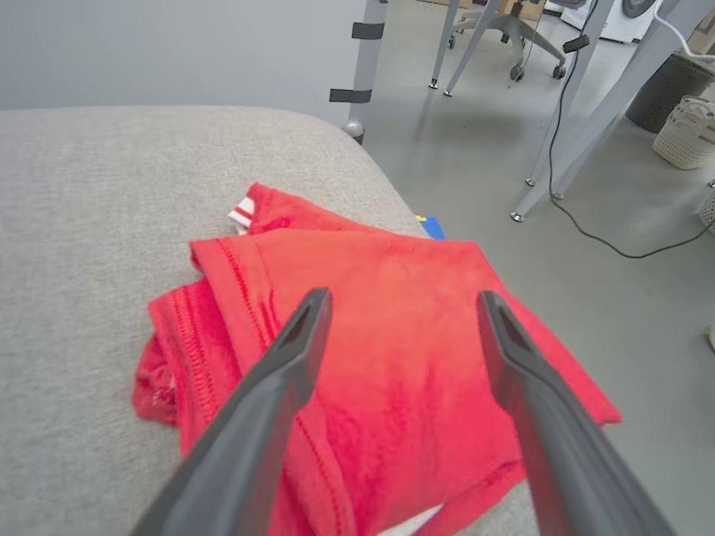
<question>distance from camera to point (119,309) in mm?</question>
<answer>194</answer>
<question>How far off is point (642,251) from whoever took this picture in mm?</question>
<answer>1123</answer>
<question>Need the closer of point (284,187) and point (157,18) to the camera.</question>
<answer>point (284,187)</answer>
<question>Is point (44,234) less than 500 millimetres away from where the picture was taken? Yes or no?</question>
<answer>yes</answer>
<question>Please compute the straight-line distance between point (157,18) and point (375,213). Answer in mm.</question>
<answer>370</answer>
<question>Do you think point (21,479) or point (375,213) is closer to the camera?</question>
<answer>point (21,479)</answer>
